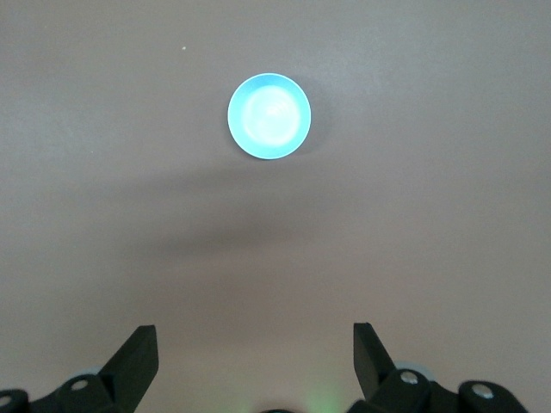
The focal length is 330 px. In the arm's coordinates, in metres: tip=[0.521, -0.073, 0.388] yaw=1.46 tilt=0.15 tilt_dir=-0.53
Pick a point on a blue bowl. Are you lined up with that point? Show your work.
Blue bowl: pixel (269, 116)
Spot straight below the gripper: (282, 184)
Offset right in the image ≈ -0.021 m
Offset up in the image ≈ 0.107 m
Image right, in the arm's axes = (cos(yaw), sin(yaw)) = (cos(1.46), sin(1.46)) = (0.111, 0.994)
Image up, in the arm's axes = (-sin(yaw), cos(yaw)) = (-0.994, 0.111)
Move = offset right · image right + offset up · image up = -0.021 · (0.111, 0.994) + 0.107 · (-0.994, 0.111) = (-0.109, -0.009) m
Goal = tip + move = (0.521, -0.073) + (-0.109, -0.009) = (0.412, -0.082) m
Length of the move = √((-0.109)² + (-0.009)²) = 0.109 m
Lined up (within 0.02 m)? 0.109 ≥ 0.02, so no
